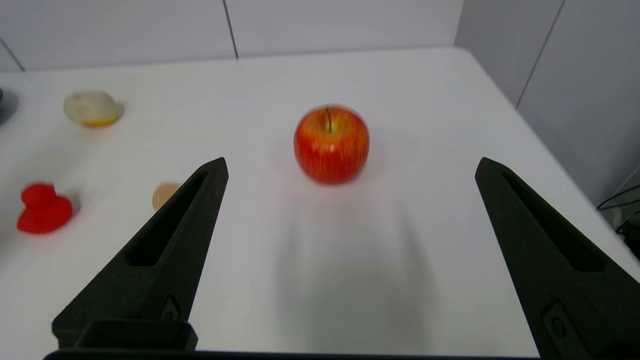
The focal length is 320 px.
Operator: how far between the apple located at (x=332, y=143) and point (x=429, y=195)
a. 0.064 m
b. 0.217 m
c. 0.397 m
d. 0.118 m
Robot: d
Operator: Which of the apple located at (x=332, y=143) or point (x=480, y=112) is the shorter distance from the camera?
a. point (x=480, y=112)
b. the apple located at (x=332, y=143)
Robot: b
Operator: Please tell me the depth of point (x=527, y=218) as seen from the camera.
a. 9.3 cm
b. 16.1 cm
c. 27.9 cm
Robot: a
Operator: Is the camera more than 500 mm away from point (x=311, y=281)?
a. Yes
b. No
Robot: b
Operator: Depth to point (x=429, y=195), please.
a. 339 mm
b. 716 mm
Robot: a
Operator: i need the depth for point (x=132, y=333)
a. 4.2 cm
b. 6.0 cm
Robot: b
